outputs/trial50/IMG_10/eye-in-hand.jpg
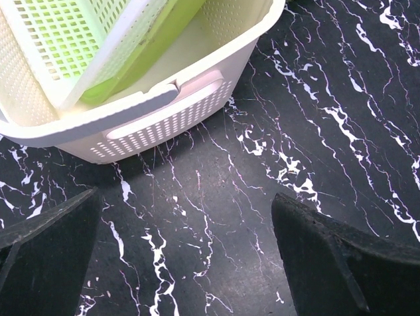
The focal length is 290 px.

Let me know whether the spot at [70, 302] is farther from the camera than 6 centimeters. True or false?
True.
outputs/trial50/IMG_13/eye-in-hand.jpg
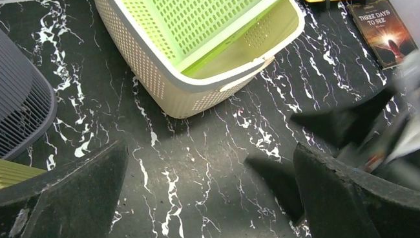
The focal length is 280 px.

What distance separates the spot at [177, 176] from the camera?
Depth: 52.4 centimeters.
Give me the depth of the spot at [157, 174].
Estimated at 51.6 centimeters.
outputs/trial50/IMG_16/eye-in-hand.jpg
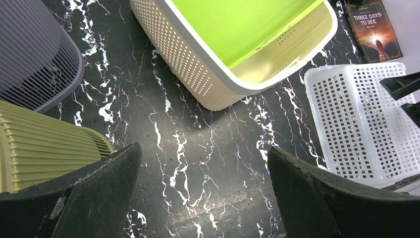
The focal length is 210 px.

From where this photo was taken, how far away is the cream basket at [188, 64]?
39.1 centimeters from the camera.
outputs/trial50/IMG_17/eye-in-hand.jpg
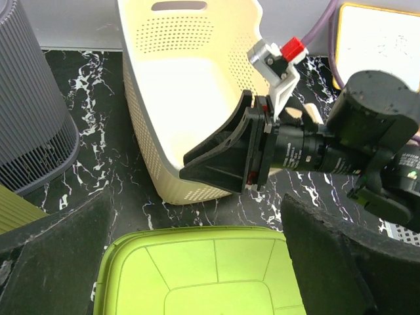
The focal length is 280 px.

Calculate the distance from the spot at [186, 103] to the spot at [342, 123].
They're about 41.1 centimeters apart.
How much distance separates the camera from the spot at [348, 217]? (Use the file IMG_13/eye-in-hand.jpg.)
Estimated at 9.2 centimeters.
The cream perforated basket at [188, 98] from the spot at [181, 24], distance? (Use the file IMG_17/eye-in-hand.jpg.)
Looks like 15.2 centimeters.
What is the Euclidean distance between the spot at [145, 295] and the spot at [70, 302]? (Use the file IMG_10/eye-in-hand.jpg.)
~28.2 centimeters
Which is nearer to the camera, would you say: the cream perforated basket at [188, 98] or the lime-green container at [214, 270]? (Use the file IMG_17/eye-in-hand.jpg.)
The lime-green container is closer.
